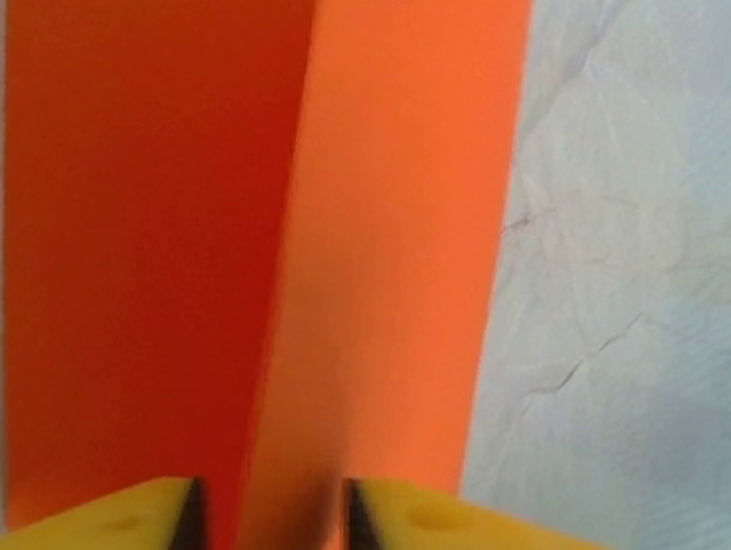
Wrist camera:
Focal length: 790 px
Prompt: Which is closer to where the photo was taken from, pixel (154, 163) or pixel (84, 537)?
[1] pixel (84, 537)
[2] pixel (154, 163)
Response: 1

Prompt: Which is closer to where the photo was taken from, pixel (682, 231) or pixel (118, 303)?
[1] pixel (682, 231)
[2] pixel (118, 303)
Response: 2

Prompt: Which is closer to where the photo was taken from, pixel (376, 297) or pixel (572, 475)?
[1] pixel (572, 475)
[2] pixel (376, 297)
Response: 2

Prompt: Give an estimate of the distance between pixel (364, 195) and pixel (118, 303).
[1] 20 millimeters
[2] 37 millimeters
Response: 2

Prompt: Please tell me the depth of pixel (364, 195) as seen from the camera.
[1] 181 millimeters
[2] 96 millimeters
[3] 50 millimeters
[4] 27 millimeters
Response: 2

